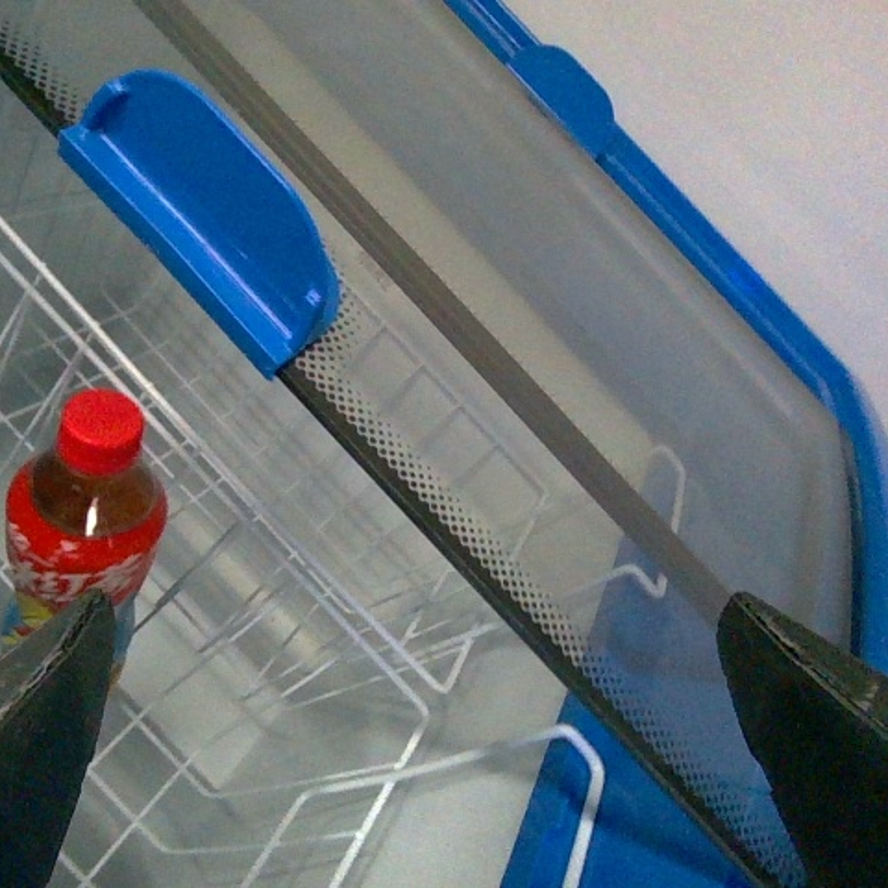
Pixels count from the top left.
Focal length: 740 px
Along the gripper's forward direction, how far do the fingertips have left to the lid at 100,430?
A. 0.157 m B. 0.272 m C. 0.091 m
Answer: A. 0.157 m
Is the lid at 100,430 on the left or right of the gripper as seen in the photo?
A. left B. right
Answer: A. left
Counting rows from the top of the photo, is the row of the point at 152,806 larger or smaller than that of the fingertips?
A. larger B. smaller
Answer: A. larger
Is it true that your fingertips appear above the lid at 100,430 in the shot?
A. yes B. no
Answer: B. no
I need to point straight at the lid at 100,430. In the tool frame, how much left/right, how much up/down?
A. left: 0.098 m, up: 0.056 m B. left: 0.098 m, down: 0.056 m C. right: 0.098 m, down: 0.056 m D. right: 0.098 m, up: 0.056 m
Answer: B. left: 0.098 m, down: 0.056 m
